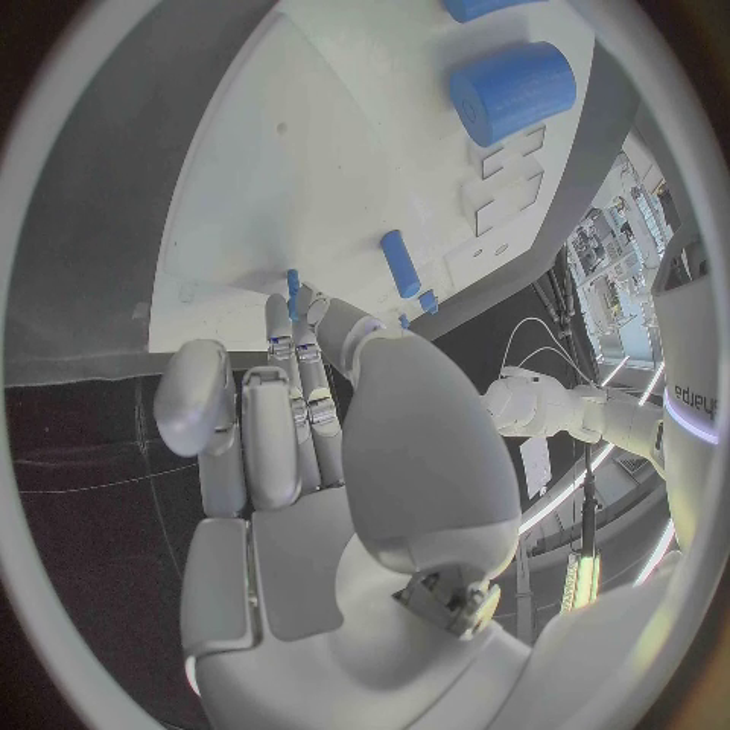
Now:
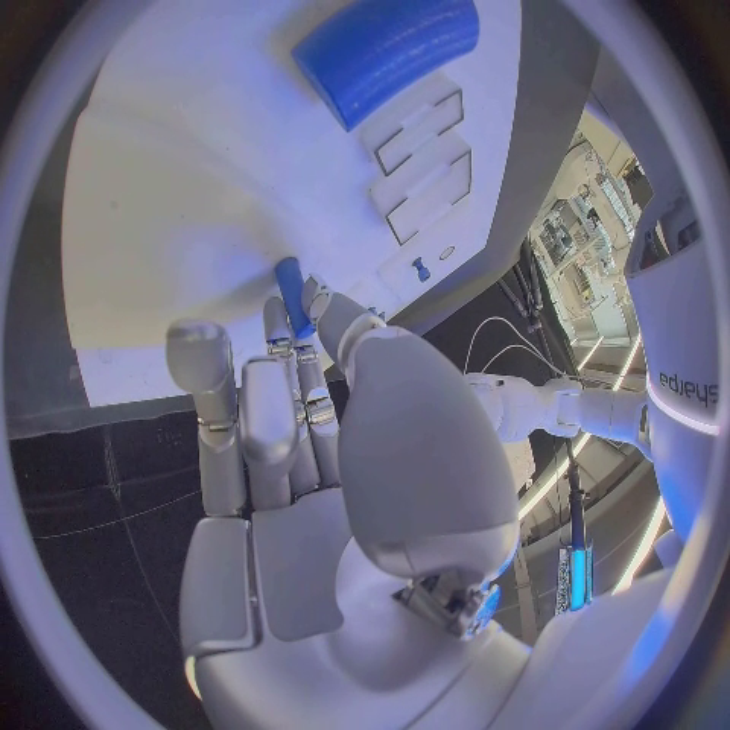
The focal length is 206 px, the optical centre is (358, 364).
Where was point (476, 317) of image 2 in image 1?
[515, 314]
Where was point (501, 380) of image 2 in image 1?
[536, 377]
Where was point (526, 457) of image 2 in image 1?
[544, 463]
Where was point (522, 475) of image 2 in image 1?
[537, 482]
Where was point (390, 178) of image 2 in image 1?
[484, 182]
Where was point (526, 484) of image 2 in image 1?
[540, 492]
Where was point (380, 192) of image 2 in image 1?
[471, 190]
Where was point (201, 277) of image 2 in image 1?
[320, 227]
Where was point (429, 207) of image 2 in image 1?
[504, 210]
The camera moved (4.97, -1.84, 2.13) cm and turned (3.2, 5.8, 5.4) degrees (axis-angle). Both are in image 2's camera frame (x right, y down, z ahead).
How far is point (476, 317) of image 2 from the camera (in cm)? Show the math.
In image 1: (515, 314)
Lens distortion: too large to triangulate
Estimated depth ≈ 67.3 cm
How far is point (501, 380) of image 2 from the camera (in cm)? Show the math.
In image 1: (536, 377)
Lens distortion: too large to triangulate
Estimated depth ≈ 31.9 cm
